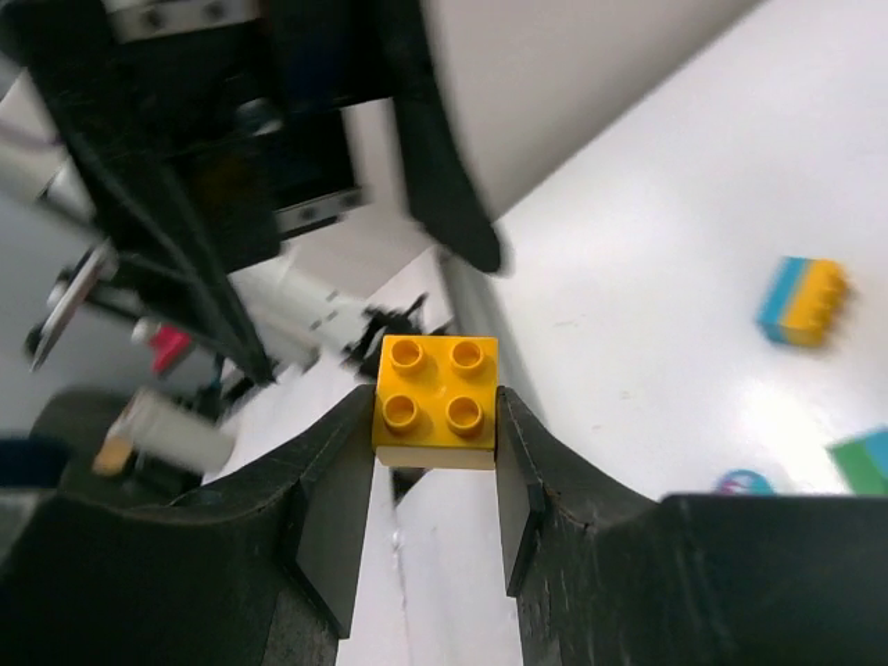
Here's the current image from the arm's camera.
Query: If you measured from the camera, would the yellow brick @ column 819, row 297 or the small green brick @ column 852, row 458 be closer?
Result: The small green brick
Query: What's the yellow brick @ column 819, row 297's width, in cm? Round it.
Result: 3 centimeters
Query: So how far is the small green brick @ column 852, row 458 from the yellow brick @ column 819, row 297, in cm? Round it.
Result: 13 centimeters
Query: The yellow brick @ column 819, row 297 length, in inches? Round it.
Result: 3 inches
